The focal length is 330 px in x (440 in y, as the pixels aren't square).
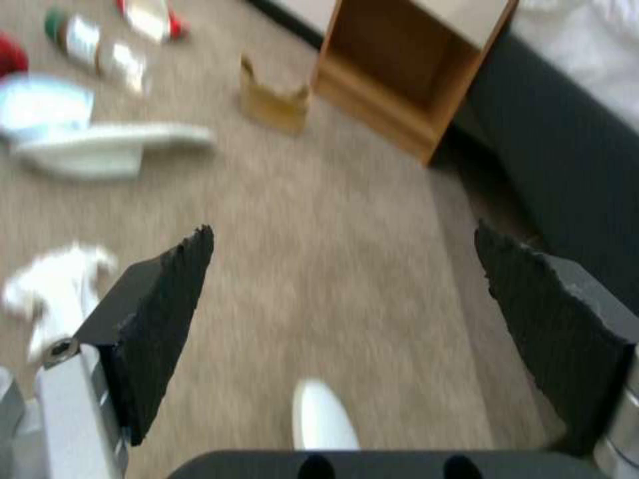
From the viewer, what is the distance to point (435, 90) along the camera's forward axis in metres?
1.058

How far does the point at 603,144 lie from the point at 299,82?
70.7cm

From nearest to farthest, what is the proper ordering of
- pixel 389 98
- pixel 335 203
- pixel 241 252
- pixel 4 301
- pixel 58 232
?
pixel 4 301, pixel 58 232, pixel 241 252, pixel 335 203, pixel 389 98

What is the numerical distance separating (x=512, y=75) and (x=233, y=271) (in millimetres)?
703

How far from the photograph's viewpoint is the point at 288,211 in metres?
0.586

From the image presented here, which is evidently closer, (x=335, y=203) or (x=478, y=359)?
(x=478, y=359)

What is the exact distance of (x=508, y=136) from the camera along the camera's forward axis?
702 mm

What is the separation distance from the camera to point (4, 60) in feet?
1.460

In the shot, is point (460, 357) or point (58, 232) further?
point (460, 357)

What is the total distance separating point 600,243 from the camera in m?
0.438

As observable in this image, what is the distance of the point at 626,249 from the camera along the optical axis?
40.3cm

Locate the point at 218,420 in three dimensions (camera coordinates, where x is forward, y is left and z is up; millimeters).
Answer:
(341, 108, -143)

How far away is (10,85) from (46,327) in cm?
30.9

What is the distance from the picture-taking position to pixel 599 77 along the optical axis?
0.505 meters

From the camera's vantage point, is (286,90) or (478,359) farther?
(286,90)

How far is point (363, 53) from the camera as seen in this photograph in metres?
1.109

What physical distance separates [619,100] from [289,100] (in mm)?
552

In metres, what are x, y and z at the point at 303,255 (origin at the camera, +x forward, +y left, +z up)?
(0.537, 0.029, -0.018)

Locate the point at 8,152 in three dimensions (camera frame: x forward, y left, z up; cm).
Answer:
(41.2, 40.0, 8.6)

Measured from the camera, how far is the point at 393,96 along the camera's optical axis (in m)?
0.993

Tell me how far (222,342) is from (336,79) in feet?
2.298

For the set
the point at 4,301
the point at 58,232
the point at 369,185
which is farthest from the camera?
the point at 369,185

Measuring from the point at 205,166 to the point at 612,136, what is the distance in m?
0.625
